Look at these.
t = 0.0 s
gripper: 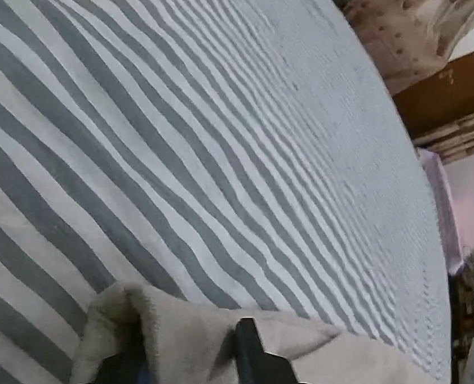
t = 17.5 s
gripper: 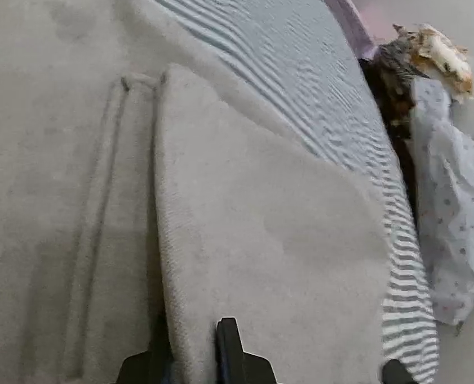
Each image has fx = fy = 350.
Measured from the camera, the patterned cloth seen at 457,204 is 1.350 m away.
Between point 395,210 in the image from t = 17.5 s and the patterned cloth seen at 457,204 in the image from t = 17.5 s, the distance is 1.053 m.
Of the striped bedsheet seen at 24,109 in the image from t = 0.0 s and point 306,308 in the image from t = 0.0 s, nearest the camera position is the striped bedsheet seen at 24,109 in the image from t = 0.0 s.
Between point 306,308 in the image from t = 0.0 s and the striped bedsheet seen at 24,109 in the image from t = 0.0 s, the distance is 0.169 m.
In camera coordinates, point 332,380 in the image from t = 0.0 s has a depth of 0.189 m.
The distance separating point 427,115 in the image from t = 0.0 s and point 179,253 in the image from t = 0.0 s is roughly 3.671 m.
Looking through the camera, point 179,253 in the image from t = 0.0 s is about 0.125 m away.
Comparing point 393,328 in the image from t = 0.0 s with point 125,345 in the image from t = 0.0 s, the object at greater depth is point 393,328 in the image from t = 0.0 s.
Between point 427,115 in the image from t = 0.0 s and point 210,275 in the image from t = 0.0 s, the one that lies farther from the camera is point 427,115 in the image from t = 0.0 s.
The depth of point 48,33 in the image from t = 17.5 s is 0.129 m.
